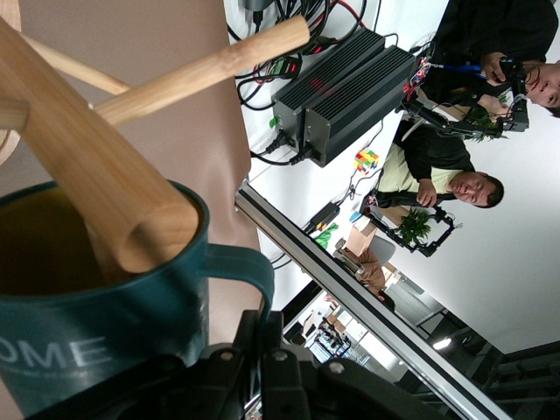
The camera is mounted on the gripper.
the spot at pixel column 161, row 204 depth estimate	8.9 centimetres
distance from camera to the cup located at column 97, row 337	9.7 centimetres
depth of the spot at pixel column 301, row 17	12.1 centimetres
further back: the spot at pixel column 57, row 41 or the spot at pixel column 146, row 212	The spot at pixel column 57, row 41
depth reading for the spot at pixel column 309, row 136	60.4 centimetres
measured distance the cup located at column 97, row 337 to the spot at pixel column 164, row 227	3.8 centimetres
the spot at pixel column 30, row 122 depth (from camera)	10.1 centimetres
